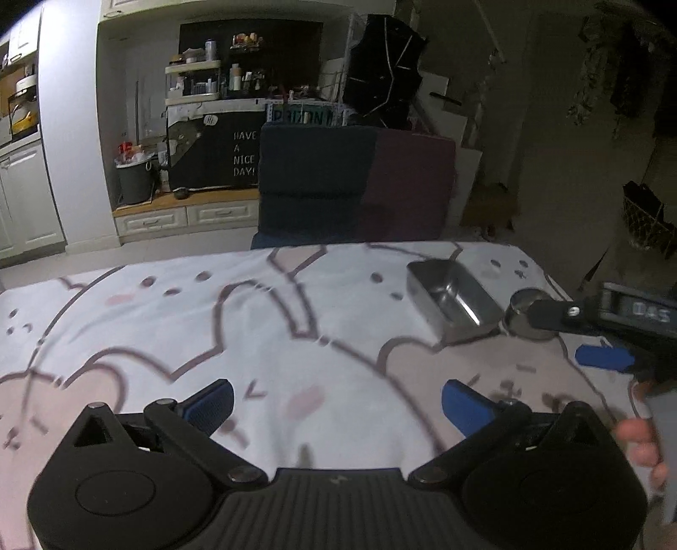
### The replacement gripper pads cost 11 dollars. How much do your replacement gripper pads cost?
They cost 11 dollars.

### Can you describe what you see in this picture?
I see a table covered with a white and pink cartoon-print cloth, with a metal tray and a small round container on it, a hand holding a device at the right, and a chair and shelves in the background.

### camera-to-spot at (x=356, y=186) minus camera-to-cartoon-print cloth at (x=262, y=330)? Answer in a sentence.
From the viewpoint, the spot at (x=356, y=186) is farther than the cartoon-print cloth at (x=262, y=330) by approximately 70 centimeters.

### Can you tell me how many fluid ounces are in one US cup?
8 fluid ounces

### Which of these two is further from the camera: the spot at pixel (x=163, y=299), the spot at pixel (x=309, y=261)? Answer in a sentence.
Out of the spot at pixel (x=163, y=299) and the spot at pixel (x=309, y=261), the one further from the camera is the spot at pixel (x=309, y=261).

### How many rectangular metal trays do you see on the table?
Just one

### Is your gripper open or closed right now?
It's open

